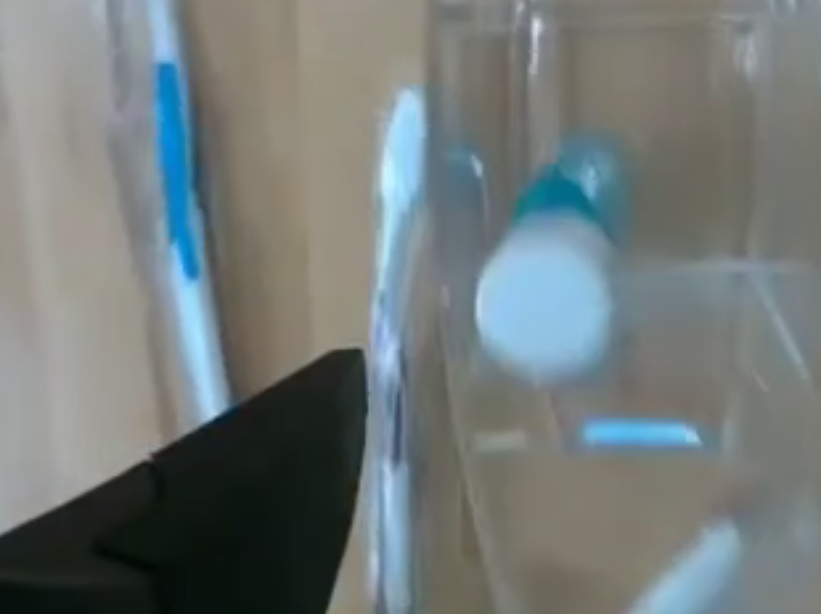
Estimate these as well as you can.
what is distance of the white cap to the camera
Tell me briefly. 5.5 inches or so.
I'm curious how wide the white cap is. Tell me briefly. 0.9 inches, roughly.
